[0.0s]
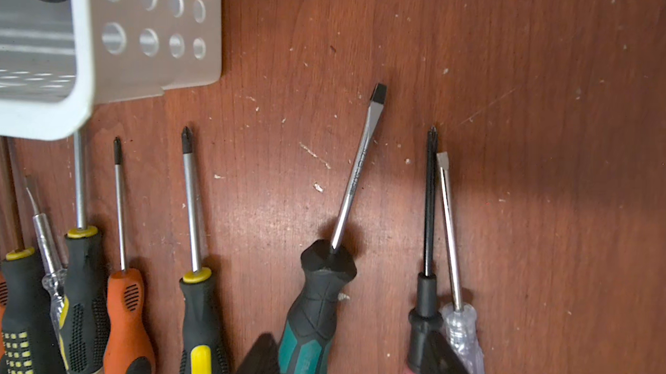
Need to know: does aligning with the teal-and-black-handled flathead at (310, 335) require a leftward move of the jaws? yes
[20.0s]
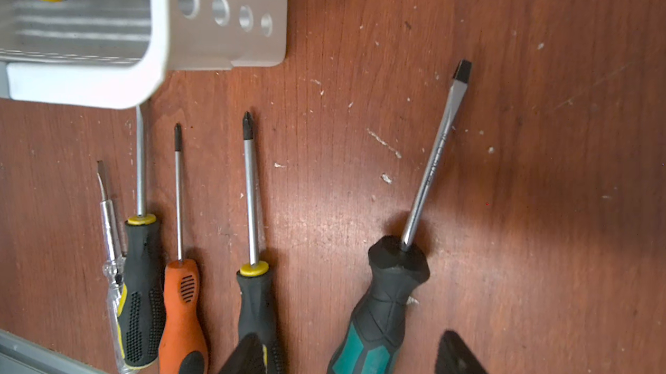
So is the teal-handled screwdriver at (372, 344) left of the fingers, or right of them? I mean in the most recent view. right
